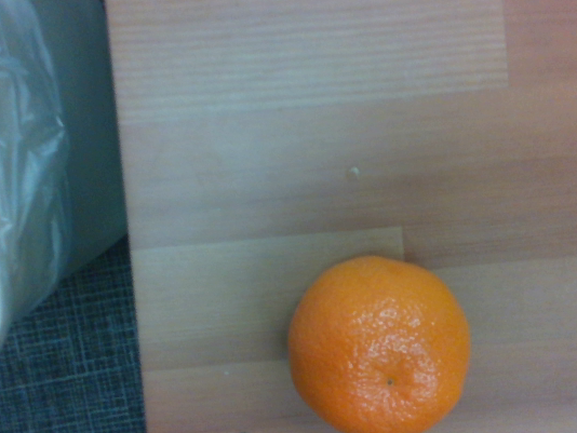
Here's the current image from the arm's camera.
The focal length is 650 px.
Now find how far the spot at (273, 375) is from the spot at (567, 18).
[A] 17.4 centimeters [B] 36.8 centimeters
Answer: A
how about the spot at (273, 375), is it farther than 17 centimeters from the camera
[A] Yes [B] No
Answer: A
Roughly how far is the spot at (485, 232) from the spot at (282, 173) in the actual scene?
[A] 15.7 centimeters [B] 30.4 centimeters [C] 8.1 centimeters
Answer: C
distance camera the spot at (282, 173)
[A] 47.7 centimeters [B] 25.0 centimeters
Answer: B
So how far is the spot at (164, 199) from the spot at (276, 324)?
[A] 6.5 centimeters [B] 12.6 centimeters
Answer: A
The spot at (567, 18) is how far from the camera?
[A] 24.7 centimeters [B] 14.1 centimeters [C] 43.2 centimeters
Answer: A
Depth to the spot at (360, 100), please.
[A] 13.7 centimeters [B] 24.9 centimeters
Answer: B
